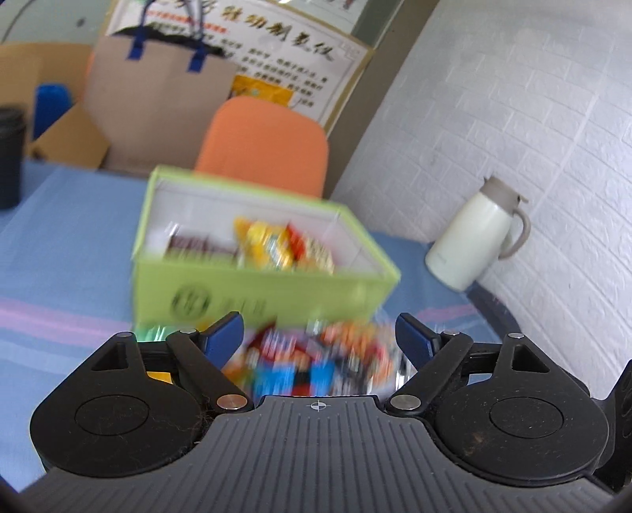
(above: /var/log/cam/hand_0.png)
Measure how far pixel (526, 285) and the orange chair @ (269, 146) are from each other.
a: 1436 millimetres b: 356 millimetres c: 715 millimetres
c

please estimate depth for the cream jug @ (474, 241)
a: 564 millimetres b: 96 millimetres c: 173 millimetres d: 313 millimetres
a

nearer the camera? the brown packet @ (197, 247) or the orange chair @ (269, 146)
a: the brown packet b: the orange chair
a

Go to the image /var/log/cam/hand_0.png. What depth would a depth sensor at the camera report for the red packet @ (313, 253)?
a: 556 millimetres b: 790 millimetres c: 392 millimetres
c

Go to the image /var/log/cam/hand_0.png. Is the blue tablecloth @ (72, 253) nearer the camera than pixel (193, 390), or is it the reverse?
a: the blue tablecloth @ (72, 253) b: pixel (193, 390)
b

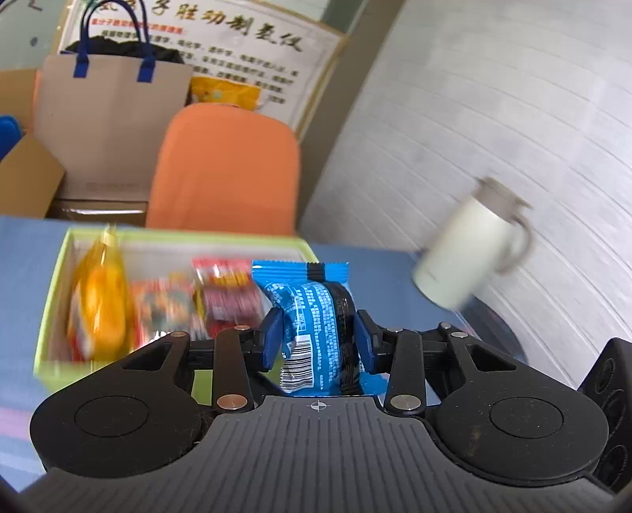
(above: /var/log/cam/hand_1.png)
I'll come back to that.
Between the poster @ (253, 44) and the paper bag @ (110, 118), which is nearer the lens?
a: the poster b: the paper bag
b

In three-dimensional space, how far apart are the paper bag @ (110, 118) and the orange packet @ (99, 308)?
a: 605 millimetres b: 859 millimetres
a

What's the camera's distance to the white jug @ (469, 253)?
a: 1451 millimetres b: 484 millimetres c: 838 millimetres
b

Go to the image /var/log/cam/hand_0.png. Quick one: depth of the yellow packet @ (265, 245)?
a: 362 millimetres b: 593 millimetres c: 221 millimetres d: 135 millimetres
a

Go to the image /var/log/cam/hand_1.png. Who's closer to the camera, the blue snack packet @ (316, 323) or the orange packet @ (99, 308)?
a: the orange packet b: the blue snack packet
b

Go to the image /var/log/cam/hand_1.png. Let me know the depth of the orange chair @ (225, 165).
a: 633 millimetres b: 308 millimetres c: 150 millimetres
a

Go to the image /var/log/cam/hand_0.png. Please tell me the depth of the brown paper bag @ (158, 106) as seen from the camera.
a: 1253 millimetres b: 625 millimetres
b

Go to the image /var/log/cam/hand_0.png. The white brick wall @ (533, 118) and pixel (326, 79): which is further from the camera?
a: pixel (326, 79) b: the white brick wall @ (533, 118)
a

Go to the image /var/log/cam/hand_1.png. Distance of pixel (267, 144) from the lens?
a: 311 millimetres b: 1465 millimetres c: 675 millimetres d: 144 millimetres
c

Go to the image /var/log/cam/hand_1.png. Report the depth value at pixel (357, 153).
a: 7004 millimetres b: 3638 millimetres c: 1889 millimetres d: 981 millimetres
d

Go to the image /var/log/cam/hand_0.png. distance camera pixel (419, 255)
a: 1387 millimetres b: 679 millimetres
b

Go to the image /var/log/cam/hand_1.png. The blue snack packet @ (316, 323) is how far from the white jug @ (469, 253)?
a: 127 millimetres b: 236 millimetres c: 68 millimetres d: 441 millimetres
d

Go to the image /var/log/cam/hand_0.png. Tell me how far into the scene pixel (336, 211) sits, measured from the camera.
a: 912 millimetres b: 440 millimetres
b

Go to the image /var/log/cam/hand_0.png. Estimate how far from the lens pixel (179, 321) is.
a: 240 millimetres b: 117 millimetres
a

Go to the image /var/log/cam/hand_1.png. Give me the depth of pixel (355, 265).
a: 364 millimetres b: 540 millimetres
b

